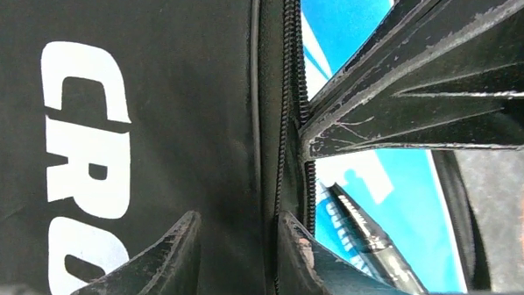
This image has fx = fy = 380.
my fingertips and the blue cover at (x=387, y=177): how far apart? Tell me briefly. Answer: About 19.8 centimetres straight-line.
